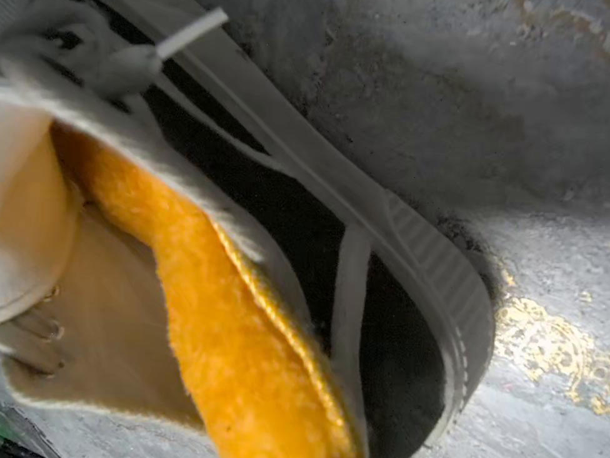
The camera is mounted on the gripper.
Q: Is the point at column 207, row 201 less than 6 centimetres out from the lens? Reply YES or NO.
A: NO
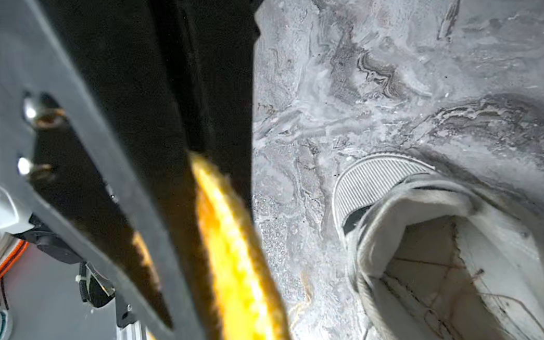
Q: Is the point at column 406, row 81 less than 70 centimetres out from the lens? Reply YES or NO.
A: YES
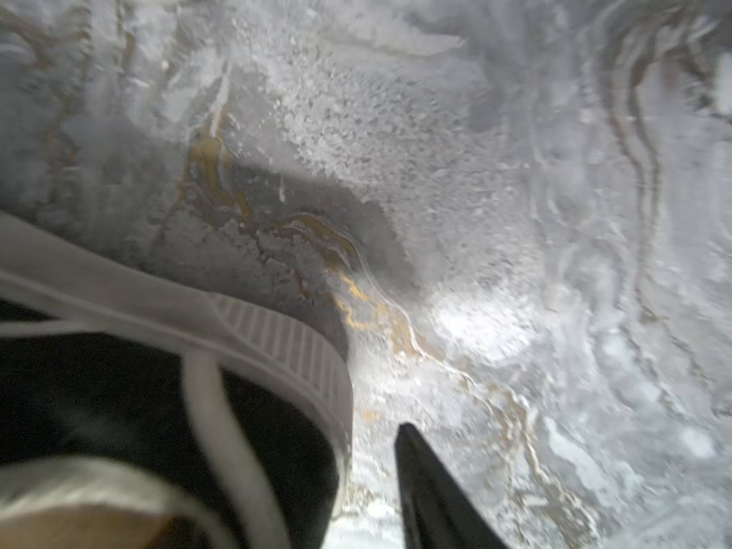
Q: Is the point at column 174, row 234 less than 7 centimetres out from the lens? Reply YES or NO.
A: NO
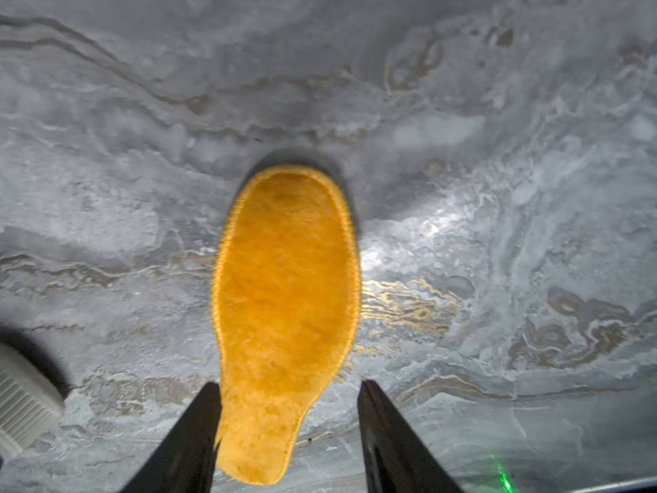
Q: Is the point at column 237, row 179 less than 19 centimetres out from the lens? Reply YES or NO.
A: YES
